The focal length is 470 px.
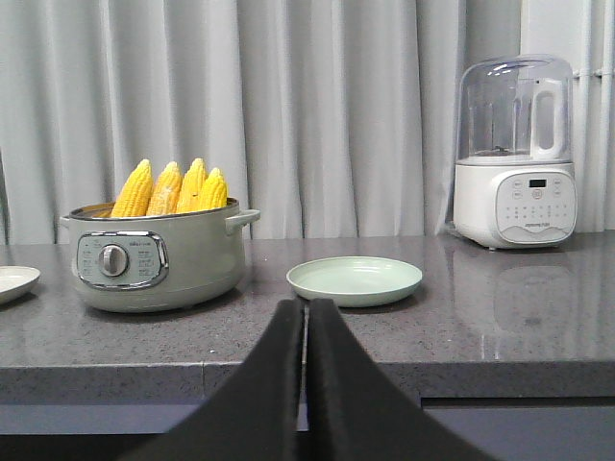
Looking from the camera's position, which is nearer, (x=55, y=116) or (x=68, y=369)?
(x=68, y=369)

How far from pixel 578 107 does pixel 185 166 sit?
876mm

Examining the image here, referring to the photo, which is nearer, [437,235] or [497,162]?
[497,162]

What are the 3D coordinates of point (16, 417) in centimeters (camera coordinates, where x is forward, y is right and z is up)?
(52.8, -31.8, -22.1)

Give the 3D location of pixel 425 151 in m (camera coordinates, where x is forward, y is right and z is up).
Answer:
(1.094, 0.268, 0.147)

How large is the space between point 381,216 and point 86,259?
0.68 meters

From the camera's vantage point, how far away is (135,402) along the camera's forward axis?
0.51 m

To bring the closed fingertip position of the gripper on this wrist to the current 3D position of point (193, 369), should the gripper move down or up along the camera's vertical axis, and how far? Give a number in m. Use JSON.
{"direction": "down", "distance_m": 0.129}

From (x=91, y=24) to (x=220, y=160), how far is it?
422mm

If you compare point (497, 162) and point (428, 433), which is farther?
point (497, 162)

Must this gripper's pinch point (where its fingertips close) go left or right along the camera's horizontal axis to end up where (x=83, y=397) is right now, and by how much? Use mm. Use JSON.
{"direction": "left", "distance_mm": 237}

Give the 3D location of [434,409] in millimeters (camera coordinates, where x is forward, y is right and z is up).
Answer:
(508, 134, -204)

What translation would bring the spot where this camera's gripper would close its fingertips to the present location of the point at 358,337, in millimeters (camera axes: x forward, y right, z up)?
(428, 59, -109)

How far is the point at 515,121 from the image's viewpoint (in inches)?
37.44

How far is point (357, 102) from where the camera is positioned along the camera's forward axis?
108.4cm

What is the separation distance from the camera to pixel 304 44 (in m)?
1.07

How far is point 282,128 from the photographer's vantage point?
1085 mm

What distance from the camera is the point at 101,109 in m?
1.12

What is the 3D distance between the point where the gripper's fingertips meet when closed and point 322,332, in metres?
0.02

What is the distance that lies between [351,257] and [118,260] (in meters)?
0.36

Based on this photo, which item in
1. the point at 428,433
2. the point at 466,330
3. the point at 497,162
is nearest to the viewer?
the point at 428,433

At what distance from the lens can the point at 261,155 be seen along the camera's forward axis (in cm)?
111.3

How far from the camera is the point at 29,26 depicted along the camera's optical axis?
110.3cm

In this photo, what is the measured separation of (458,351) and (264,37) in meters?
0.81

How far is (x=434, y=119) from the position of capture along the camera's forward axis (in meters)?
1.08

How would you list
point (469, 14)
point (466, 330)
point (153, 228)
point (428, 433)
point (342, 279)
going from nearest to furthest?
point (428, 433) < point (466, 330) < point (153, 228) < point (342, 279) < point (469, 14)

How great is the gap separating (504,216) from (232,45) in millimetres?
664
